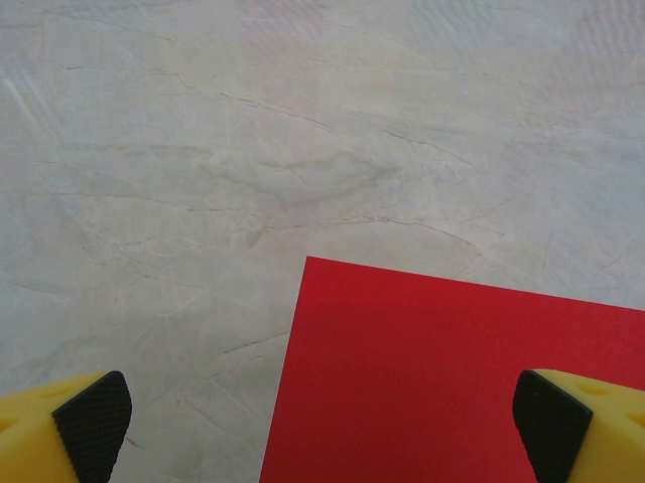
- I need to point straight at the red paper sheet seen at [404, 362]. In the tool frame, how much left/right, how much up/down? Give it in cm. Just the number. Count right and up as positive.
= 3.2, -3.3
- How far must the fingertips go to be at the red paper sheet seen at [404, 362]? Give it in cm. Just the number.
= 6.5
